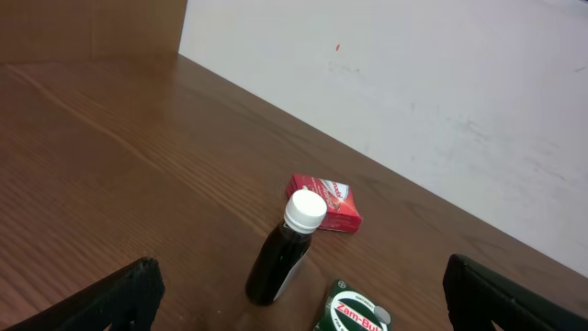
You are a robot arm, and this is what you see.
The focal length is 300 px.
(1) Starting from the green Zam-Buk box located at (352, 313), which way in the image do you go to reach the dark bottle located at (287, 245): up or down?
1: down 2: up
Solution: 2
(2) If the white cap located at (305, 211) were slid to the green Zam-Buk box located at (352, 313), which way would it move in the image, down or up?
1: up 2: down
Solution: 2
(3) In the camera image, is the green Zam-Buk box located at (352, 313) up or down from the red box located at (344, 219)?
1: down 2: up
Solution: 1
